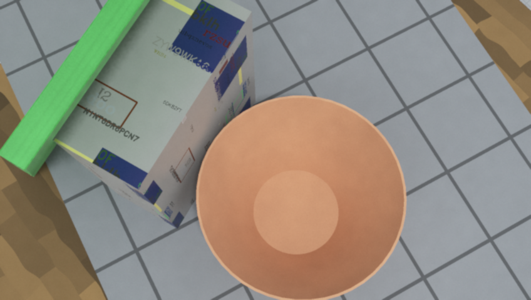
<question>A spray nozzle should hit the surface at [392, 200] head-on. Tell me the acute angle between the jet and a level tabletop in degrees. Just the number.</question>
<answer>24</answer>
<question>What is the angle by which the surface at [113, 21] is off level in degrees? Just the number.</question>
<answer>24</answer>
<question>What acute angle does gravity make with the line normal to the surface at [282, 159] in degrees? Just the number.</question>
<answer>59</answer>
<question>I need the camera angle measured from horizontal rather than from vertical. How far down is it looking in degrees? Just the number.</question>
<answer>74</answer>
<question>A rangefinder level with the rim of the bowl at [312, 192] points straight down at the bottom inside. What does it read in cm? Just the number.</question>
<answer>6.6</answer>
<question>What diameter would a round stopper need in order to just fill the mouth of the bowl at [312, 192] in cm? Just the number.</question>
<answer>13.1</answer>
